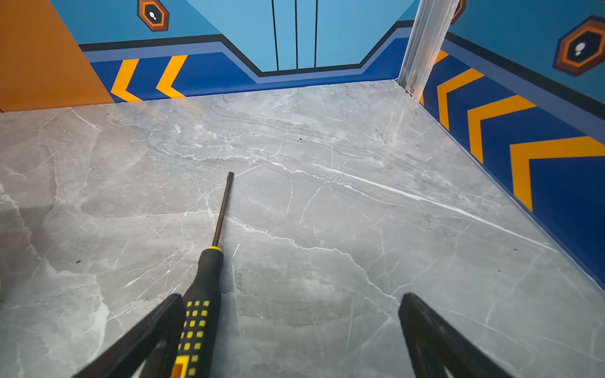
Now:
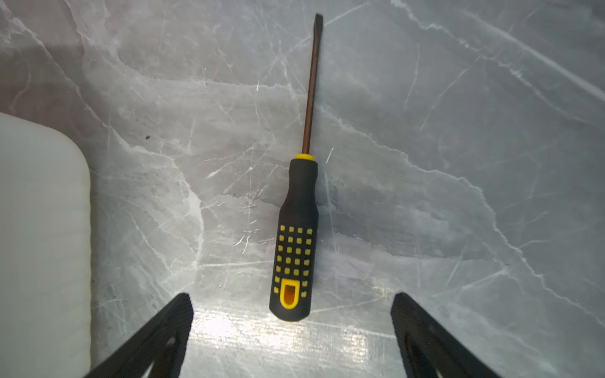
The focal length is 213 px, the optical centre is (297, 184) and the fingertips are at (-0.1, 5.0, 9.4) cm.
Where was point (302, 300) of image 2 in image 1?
[190, 377]
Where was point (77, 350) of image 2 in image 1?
out of view
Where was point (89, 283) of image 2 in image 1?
out of view
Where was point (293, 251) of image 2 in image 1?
[187, 324]
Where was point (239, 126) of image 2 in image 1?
[165, 240]
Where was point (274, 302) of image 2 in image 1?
out of view
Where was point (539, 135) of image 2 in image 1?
[373, 215]
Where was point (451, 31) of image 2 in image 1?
[307, 172]
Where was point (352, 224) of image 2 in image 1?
[255, 304]
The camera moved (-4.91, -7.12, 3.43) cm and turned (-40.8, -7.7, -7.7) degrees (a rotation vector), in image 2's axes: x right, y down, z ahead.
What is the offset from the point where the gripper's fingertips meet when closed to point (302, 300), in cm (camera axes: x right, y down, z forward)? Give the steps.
In image 1: (190, 377)
Lens distortion: small
With the camera's turn undone = (190, 377) rotated by (40.8, 7.7, 7.7) degrees = (236, 177)
Parallax in y = 177 - 300 = -123 px
Pixels from centre = 177 - 184 = -7 px
Depth = (focal length · move down - pixels from centre · move ahead) / parallax = (213 · (-7.12) - (-7) · 3.43) / (-123) = (-1516.56 - (-24.01)) / (-123) = -1492.55 / (-123) = 12.1 cm
Right of the camera ≈ 0.3 cm
Down from the camera ≈ 6.2 cm
From the fingertips = (right, down, depth) - fingertips = (0.3, 6.2, 12.1) - (-0.1, 5.0, 9.4) = (0.4, 1.2, 2.7) cm
If I closed now, would that point be between the fingertips? no
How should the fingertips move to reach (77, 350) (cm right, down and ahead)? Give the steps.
In image 1: out of view, so can't triangulate
Depth by eye ≈ 14.7 cm
Right of the camera ≈ -15.3 cm
Down from the camera ≈ 10.9 cm
From the fingertips = (right, down, depth) - fingertips = (-15.3, 10.9, 14.7) - (-0.1, 5.0, 9.4) = (-15.2, 5.9, 5.3) cm
If I closed now, would that point be between the fingertips? no
